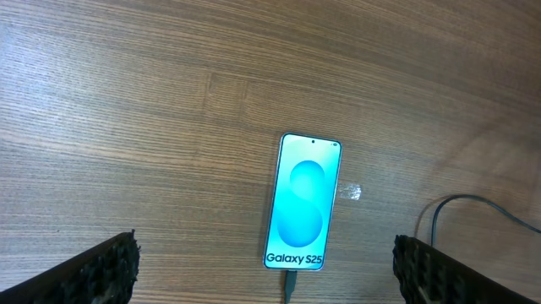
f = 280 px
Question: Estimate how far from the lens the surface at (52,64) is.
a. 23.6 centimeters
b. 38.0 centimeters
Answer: a.

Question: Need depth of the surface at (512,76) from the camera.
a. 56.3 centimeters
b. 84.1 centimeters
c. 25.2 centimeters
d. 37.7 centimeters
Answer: d.

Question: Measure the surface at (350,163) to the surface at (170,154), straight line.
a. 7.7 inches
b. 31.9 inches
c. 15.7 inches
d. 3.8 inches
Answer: a.

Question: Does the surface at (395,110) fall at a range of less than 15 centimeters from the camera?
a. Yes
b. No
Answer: b.

